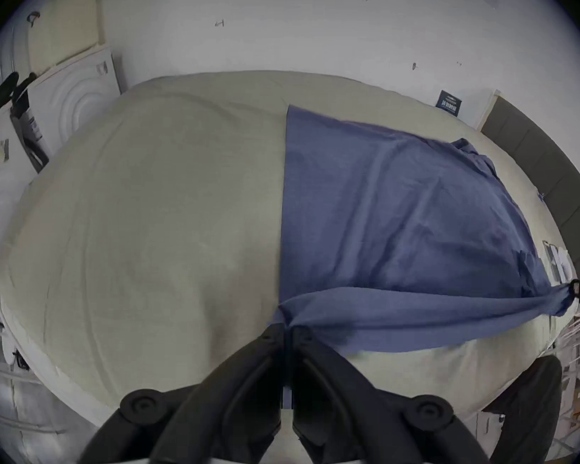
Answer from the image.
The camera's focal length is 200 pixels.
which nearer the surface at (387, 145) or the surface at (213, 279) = surface at (213, 279)
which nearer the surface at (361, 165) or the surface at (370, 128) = surface at (361, 165)
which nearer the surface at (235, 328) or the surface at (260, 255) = surface at (235, 328)
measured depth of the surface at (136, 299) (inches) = 6.0
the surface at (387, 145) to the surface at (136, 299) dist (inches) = 16.1
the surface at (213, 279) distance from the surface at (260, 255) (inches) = 2.0
